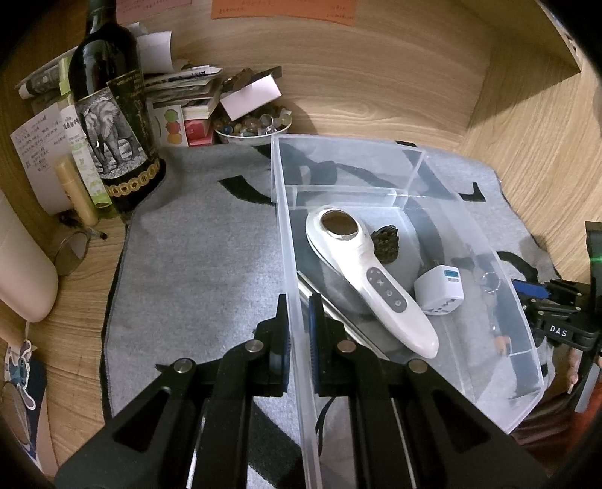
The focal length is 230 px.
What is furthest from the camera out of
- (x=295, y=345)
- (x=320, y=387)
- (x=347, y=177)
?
(x=347, y=177)

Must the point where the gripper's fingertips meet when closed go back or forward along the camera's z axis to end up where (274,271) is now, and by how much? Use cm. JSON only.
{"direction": "forward", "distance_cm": 5.7}

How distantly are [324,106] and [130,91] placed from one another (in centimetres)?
29.8

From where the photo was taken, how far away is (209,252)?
191 millimetres

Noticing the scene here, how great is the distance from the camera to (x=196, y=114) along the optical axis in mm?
213

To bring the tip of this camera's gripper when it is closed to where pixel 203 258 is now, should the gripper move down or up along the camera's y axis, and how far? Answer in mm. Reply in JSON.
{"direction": "up", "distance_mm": 21}

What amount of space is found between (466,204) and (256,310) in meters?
0.33

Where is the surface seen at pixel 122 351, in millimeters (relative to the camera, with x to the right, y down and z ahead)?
(-139, 85, 125)

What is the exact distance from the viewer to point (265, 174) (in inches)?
10.10

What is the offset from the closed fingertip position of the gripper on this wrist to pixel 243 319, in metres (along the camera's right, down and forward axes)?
(-0.041, 0.021, 0.029)

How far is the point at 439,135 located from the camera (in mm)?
399

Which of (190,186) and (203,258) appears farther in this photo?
(190,186)

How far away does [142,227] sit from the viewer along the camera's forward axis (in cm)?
18.7

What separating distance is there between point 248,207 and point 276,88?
0.520ft

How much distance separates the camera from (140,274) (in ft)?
0.56

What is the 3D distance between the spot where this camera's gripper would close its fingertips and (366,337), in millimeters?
66

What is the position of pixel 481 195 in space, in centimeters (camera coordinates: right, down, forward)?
(32.0, -8.3, 31.0)

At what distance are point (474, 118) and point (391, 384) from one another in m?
0.56

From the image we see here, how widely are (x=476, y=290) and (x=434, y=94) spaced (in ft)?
1.27

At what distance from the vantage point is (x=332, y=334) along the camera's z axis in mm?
85

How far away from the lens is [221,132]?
0.842ft

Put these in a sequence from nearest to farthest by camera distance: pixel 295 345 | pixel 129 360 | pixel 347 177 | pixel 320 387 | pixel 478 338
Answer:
1. pixel 320 387
2. pixel 295 345
3. pixel 129 360
4. pixel 478 338
5. pixel 347 177

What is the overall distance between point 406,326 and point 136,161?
0.26 m

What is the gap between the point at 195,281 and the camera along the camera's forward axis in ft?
0.57

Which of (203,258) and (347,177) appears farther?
(347,177)

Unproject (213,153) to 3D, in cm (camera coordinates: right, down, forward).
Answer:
(-10.3, -10.6, 24.5)

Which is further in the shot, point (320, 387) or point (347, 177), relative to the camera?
point (347, 177)
